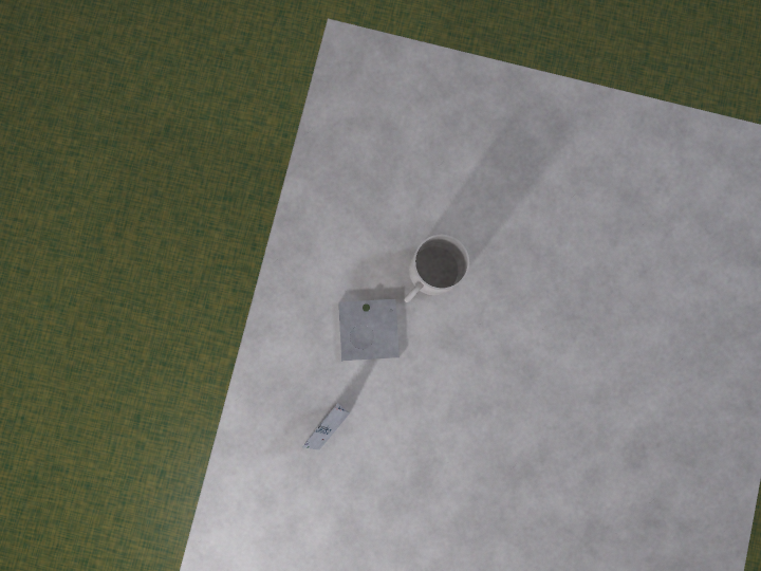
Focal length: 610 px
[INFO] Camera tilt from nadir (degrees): 5
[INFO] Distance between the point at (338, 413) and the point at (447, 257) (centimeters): 33
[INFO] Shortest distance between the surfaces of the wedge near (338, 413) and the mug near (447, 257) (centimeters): 21
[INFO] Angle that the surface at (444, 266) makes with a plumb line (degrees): 90
